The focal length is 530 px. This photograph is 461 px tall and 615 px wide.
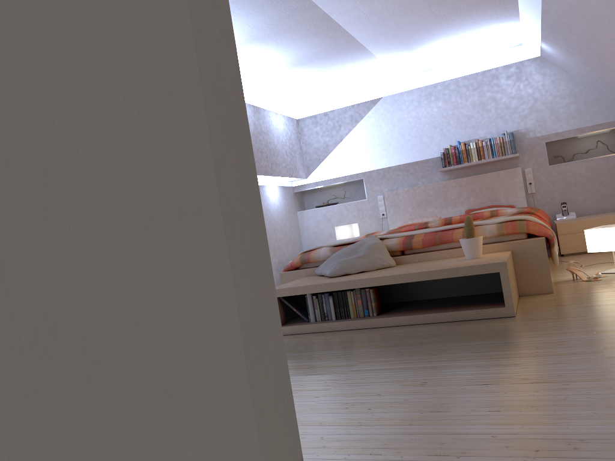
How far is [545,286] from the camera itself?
341 centimetres

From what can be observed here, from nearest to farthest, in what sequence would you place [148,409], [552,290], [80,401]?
[148,409] < [80,401] < [552,290]

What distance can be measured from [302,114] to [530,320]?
5116 mm

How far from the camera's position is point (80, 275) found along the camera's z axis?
4.91 feet

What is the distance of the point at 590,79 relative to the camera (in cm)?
565

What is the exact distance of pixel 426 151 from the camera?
6.65 meters

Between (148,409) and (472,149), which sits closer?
(148,409)

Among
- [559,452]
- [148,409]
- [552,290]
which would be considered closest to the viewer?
[559,452]

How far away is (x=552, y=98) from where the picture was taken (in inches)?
238

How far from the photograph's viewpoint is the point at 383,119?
22.4 ft

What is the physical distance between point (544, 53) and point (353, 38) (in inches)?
92.3

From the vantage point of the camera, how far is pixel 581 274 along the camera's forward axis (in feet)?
12.2

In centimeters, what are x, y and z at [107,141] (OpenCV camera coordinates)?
(-54, -24, 143)

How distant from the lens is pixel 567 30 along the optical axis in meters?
4.63

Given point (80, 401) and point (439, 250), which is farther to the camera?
point (439, 250)

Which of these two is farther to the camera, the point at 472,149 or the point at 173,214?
the point at 472,149

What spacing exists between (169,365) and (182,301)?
0.18m

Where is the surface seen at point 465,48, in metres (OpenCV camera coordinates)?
(1.76, -2.03, 5.94)

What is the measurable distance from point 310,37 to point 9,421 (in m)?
4.07

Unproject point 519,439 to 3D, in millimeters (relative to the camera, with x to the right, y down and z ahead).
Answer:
(560, 554, 1410)

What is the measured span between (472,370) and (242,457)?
1.10 m

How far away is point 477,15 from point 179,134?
4447mm

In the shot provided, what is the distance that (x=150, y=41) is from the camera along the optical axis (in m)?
1.36
